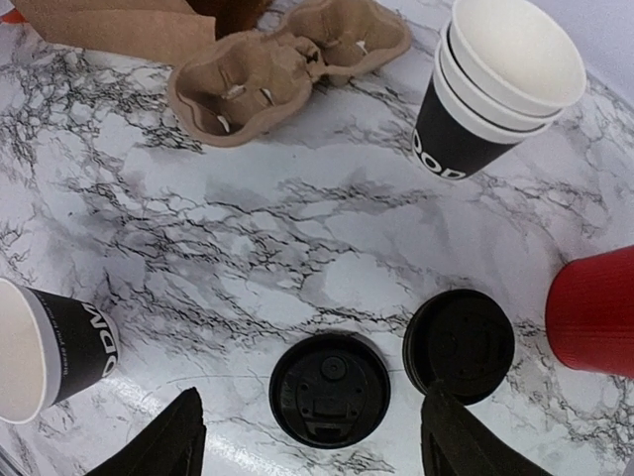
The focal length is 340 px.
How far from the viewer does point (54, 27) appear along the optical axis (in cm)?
28.1

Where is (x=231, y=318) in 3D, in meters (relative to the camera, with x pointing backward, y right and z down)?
(-0.249, -0.059, 0.063)

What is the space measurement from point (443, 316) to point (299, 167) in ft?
0.527

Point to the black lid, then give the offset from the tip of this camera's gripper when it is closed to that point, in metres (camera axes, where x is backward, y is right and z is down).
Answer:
[330, 388], offset (-0.126, 0.014, 0.053)

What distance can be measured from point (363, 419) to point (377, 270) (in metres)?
0.112

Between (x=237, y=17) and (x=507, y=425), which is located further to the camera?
(x=237, y=17)

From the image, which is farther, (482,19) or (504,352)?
(504,352)

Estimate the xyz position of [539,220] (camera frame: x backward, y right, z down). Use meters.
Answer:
(-0.265, 0.211, -0.013)

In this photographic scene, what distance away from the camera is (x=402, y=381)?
238 millimetres

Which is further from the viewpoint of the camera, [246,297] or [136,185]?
[136,185]

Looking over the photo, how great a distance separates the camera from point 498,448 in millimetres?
58

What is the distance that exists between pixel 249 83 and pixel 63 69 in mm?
253

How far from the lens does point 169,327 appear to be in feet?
0.811

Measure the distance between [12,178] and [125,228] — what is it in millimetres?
185

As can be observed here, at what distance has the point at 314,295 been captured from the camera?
0.253 meters

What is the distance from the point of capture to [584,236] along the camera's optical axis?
0.857 ft

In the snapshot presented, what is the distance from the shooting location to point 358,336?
24.6cm

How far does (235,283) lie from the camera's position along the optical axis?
0.255 m
